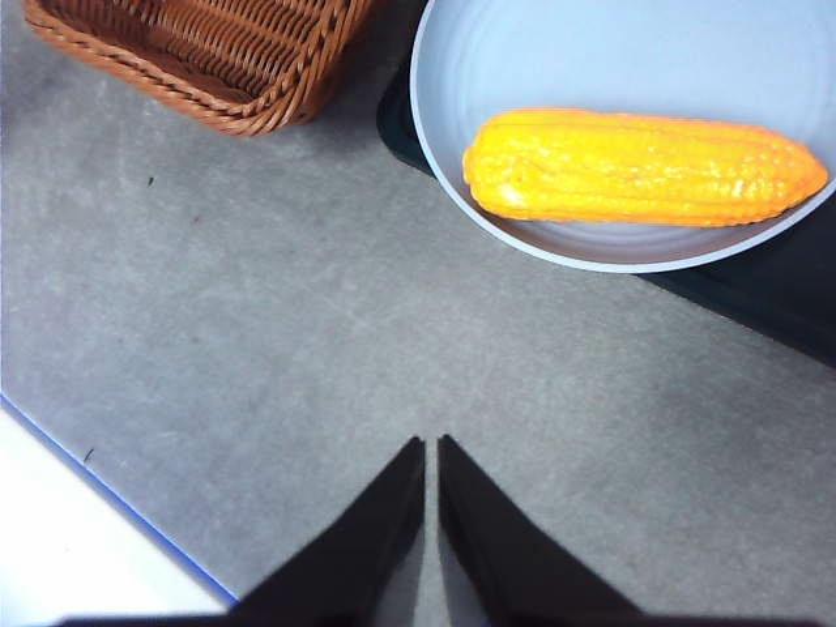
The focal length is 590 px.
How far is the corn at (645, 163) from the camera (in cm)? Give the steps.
True span ≈ 4.2 cm
Edges: (643, 221), (647, 117)
Span in the image = √((647 - 643)² + (221 - 117)²) = 104 px
Depth = focal length · true span / span in the image = 590 · 4.2 / 104 = 23.8 cm
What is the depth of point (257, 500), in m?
0.295
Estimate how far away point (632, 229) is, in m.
0.263
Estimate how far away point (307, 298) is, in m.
0.312
